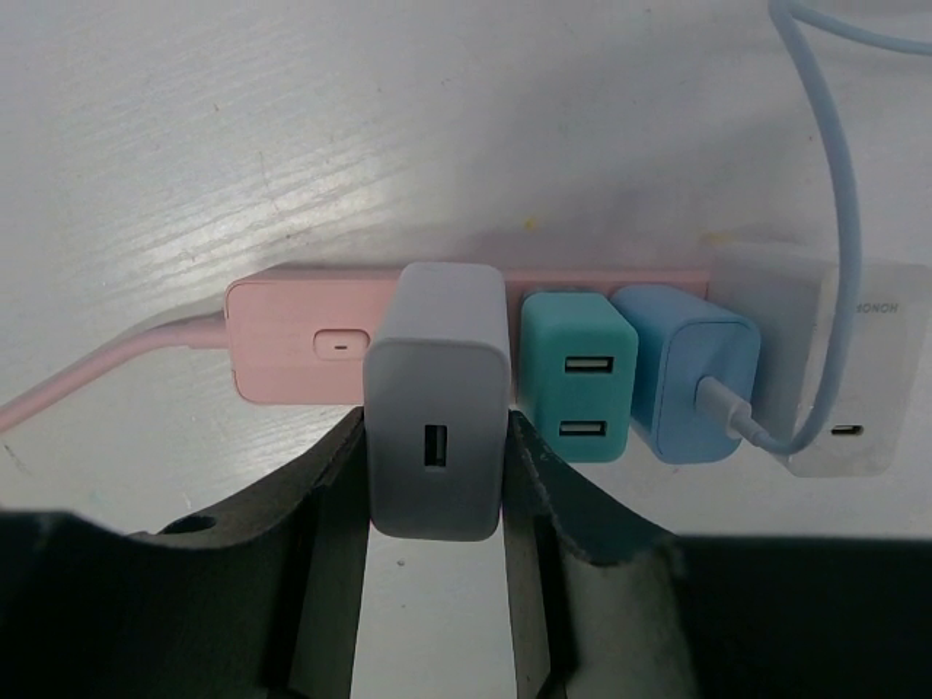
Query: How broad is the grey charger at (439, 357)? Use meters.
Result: Somewhere near 0.032 m.
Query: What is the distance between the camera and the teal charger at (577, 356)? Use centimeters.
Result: Roughly 14.4 cm from the viewpoint.
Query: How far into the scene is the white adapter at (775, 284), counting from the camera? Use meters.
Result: I'd say 0.148 m.
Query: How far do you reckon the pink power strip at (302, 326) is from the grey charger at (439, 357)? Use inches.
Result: I'd say 3.2 in.
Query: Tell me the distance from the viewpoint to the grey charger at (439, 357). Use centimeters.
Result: About 12.0 cm.
